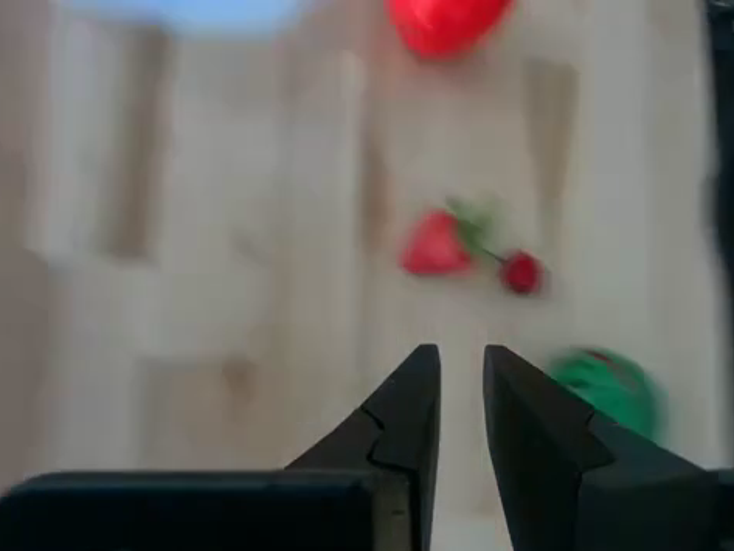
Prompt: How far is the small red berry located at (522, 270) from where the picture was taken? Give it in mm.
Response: 251 mm

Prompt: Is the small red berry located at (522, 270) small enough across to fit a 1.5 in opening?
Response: yes

